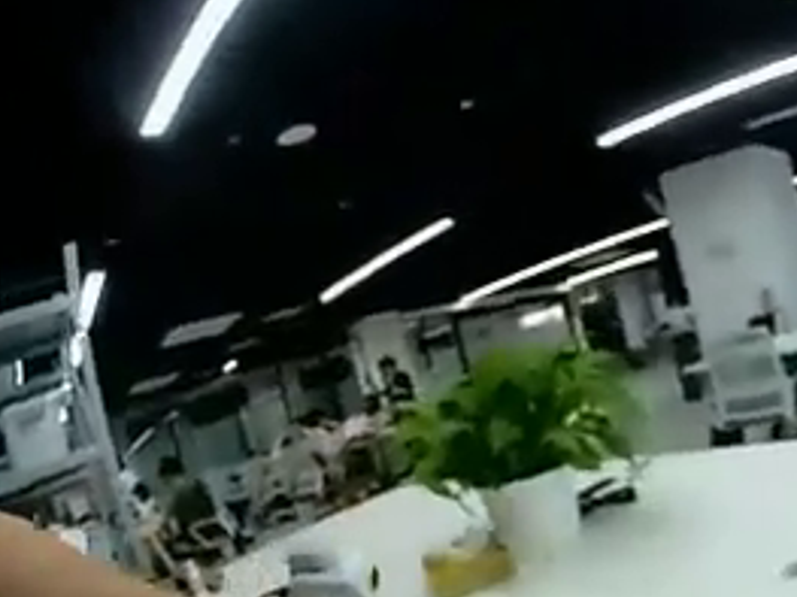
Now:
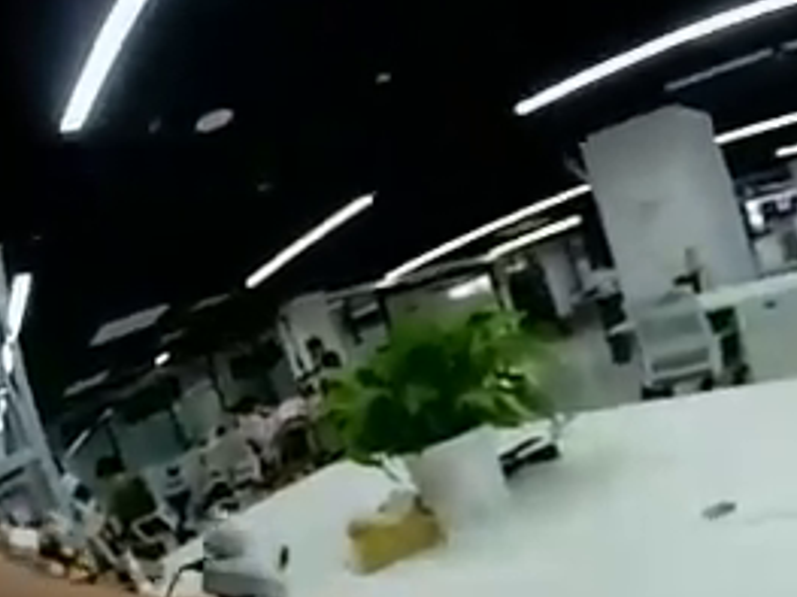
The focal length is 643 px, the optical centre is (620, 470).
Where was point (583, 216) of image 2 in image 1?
[659, 251]
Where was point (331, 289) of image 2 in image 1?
[405, 309]
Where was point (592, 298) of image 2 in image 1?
[665, 333]
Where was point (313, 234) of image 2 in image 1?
[390, 254]
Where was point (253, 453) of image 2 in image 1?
[317, 466]
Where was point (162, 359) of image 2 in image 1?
[230, 366]
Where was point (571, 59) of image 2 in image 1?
[653, 93]
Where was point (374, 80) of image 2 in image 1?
[457, 106]
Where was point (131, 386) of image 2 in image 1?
[198, 390]
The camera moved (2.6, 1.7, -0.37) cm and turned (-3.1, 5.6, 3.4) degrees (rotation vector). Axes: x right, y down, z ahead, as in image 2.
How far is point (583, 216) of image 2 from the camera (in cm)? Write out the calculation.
Same point in image 1: (659, 251)
Lens distortion: too large to triangulate
Depth by eye ≈ 534.7 cm
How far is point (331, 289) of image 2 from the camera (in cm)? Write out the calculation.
Same point in image 1: (405, 309)
Lens distortion: too large to triangulate
Depth by eye ≈ 504.3 cm
